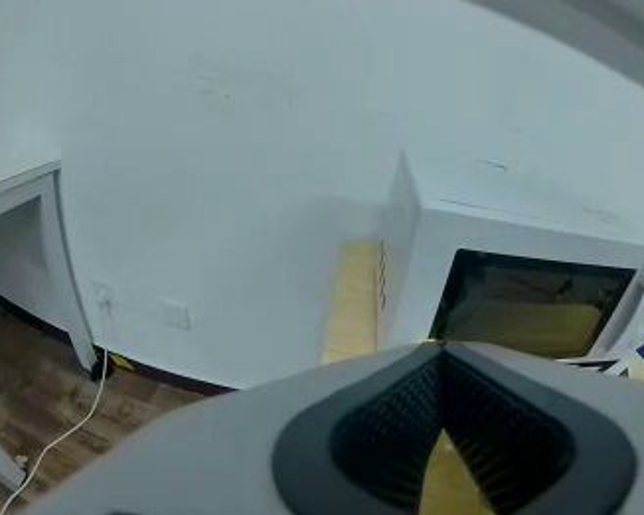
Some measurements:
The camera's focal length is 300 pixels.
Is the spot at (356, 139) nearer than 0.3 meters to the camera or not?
No
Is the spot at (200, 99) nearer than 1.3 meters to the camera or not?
Yes
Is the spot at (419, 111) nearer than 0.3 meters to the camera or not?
No
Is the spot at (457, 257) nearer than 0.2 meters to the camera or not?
No
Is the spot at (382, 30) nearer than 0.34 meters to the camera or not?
No
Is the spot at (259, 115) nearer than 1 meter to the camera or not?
Yes
